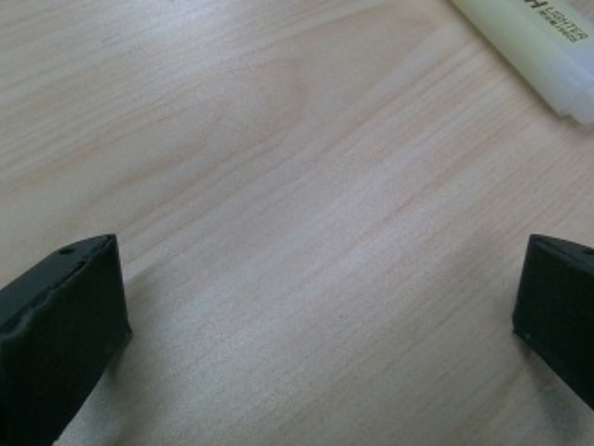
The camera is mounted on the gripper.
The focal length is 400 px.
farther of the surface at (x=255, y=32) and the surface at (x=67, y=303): the surface at (x=255, y=32)
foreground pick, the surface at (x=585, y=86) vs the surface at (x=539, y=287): the surface at (x=539, y=287)
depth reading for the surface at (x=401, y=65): 5.5 inches
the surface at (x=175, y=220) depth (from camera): 4.3 inches
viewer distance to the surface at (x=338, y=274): 4.2 inches
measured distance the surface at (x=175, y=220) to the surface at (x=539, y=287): 3.4 inches
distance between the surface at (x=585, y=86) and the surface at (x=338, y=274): 3.5 inches
